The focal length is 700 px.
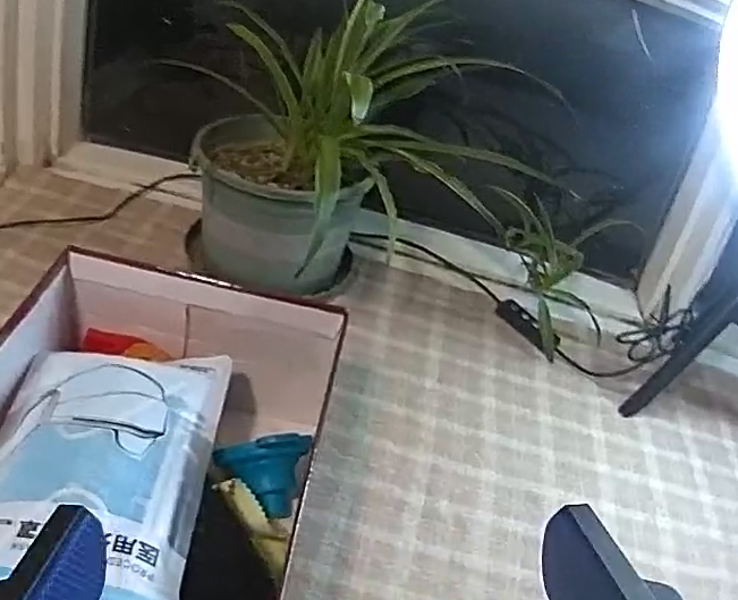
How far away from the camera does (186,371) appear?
0.399 meters

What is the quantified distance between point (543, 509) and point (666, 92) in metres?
0.398

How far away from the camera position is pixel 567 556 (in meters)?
0.105

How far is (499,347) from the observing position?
2.004 ft

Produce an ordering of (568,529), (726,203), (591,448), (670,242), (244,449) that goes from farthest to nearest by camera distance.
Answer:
(670,242) → (726,203) → (591,448) → (244,449) → (568,529)

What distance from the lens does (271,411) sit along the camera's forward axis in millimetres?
473

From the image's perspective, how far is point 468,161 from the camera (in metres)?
0.618

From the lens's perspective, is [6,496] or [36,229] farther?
[36,229]

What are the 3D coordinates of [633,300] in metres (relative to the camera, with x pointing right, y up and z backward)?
(0.280, 0.002, -0.705)

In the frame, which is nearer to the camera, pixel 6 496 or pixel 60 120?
pixel 6 496

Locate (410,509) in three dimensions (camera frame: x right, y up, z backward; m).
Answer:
(0.028, -0.135, -0.438)

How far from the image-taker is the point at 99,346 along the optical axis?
444 mm

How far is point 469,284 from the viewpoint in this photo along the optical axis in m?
0.687

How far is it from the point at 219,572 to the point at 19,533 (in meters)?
0.093

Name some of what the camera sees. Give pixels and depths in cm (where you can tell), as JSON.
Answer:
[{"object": "checked mat", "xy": [508, 481], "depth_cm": 47.7}, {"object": "long maroon box", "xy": [304, 468]}, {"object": "potted plant", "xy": [304, 186]}, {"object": "pale blue mask packet", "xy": [88, 481], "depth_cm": 30.1}]

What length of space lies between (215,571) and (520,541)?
0.720 ft

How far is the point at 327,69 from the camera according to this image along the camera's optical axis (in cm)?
52.9

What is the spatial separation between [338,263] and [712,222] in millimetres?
356
